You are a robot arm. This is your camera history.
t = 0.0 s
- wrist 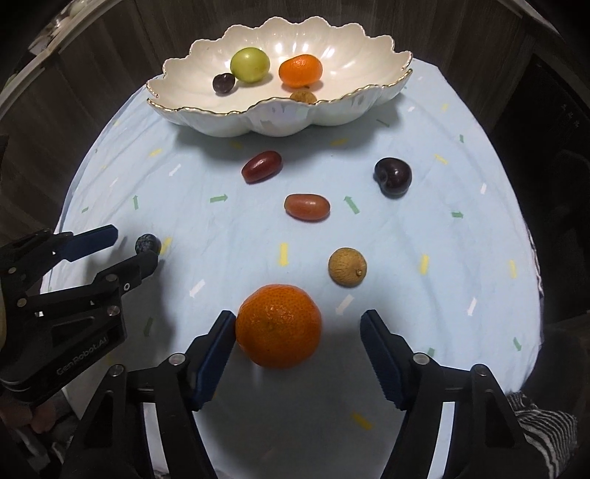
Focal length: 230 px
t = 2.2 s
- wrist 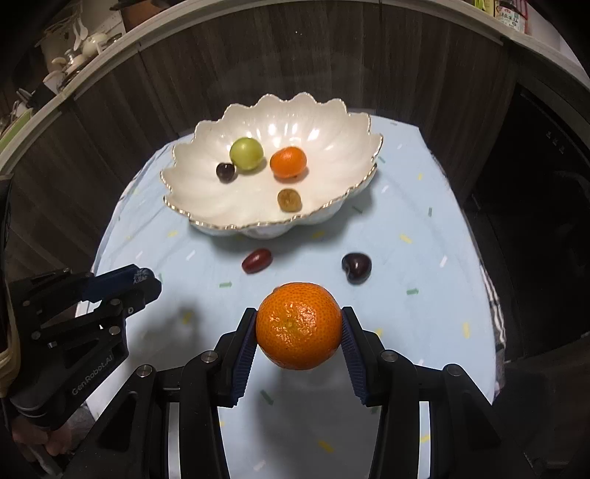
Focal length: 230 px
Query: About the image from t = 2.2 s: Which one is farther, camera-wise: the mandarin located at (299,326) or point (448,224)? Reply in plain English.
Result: Point (448,224) is more distant.
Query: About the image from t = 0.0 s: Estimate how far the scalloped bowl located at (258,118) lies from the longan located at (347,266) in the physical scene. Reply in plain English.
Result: Roughly 4.3 inches.
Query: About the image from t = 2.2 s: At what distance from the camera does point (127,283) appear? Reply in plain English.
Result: Roughly 5.3 inches from the viewpoint.
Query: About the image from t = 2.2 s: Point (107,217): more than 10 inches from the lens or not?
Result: yes
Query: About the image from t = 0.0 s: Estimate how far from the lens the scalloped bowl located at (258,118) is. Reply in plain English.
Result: Estimated at 5.1 inches.
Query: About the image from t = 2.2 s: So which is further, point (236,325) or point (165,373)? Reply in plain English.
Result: The farther one is point (236,325).
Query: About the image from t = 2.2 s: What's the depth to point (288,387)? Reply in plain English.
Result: I'd say 6.9 inches.
